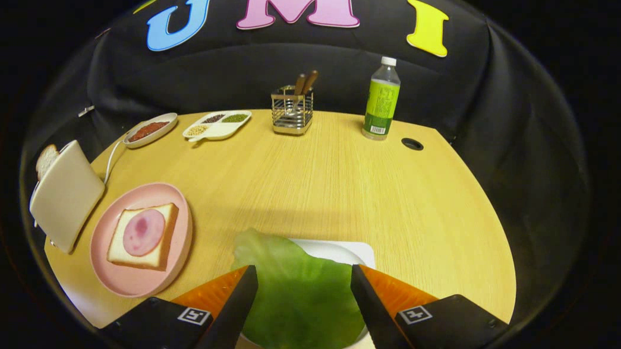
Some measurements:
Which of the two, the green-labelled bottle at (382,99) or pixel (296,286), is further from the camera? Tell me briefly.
Probably the green-labelled bottle at (382,99).
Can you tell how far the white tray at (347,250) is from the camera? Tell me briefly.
190 millimeters or so.
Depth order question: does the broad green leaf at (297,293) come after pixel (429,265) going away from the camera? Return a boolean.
false
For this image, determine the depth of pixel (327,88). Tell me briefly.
Estimated at 560 millimeters.
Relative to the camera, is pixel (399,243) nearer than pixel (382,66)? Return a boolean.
true
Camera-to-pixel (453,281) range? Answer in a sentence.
It's about 153 millimeters away.
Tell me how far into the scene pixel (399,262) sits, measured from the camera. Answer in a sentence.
It's 185 millimeters away.
